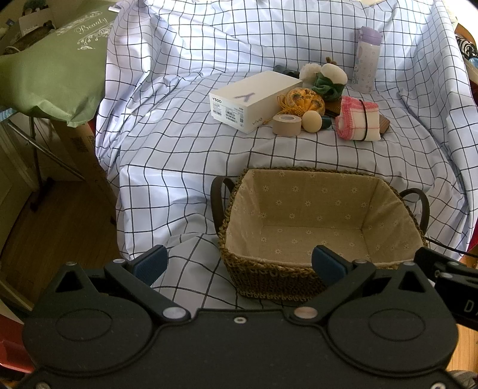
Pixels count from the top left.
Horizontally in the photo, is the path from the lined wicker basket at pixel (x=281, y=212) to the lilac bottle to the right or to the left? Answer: right
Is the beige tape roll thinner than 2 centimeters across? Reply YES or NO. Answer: NO
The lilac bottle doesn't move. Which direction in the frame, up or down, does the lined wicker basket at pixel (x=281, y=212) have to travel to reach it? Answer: up
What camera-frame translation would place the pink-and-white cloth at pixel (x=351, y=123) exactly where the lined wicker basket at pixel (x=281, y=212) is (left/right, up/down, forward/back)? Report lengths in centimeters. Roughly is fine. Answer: left: 11 centimeters, down: 14 centimeters, forward: 4 centimeters
